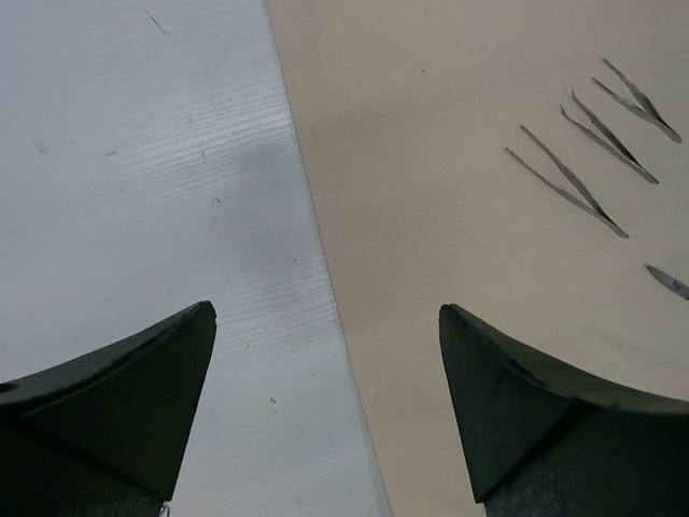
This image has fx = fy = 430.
Question: Which lies at the greater depth: pixel (662, 343) or pixel (178, 459)?
Answer: In this photo, of pixel (662, 343) and pixel (178, 459), the more distant one is pixel (662, 343).

Question: Which is closer: pixel (263, 33), pixel (610, 240)?
Answer: Between pixel (610, 240) and pixel (263, 33), the nearer to the camera turns out to be pixel (263, 33).

Question: Next, the distance between pixel (178, 459) and pixel (610, 240).
Answer: The direct distance between pixel (178, 459) and pixel (610, 240) works out to 371 millimetres.

Question: Say the depth of pixel (163, 96).
Answer: The image puts pixel (163, 96) at a depth of 272 millimetres.

Question: So how far away from us is pixel (393, 105) in this picture?
Answer: Pixel (393, 105) has a depth from the camera of 299 millimetres.

